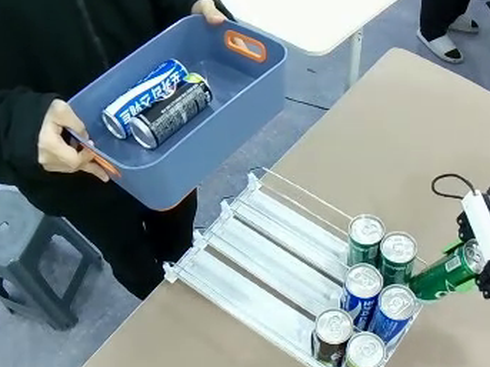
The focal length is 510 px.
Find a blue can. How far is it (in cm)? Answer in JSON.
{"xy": [363, 286], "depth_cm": 68.1}
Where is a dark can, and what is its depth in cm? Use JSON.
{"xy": [163, 120], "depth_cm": 67.4}
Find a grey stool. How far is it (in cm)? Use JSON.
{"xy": [10, 239], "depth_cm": 146.1}
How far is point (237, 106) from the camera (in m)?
0.672
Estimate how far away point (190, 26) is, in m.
0.745
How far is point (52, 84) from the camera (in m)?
0.704
